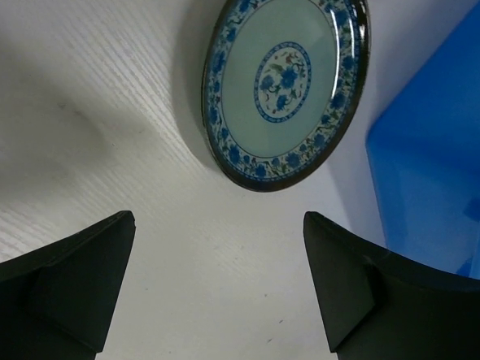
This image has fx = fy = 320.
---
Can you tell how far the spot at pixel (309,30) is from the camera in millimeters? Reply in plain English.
Its depth is about 211 mm.

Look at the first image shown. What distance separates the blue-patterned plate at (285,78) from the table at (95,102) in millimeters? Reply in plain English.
Around 124 mm.

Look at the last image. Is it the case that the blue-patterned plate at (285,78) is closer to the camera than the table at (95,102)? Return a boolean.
False

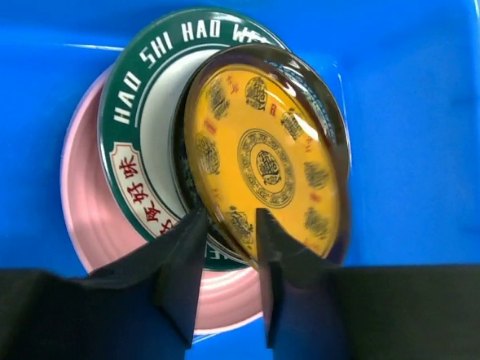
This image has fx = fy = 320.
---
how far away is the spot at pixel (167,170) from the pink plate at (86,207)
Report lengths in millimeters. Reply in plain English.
I get 51 mm.

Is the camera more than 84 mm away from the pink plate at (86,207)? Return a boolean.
True

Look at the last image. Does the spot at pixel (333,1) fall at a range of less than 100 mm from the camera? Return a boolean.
False

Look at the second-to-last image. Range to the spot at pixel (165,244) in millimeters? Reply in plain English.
212 mm or so.

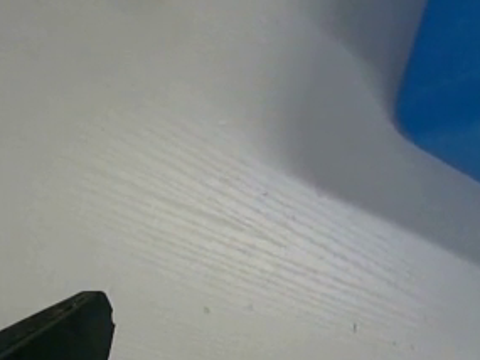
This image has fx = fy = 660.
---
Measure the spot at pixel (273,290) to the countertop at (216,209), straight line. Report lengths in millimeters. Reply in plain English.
About 53 mm, straight-line.

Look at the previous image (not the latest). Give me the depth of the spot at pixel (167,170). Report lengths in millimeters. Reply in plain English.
202 mm, roughly.

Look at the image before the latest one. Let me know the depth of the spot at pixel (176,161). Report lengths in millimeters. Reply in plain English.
It's 188 mm away.

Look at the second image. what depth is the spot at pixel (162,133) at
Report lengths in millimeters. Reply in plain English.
The camera is 199 mm from the spot at pixel (162,133).

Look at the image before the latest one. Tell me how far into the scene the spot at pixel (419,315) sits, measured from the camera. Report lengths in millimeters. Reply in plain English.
It's roughly 31 mm from the lens.

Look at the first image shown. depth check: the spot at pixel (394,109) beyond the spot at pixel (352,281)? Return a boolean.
True

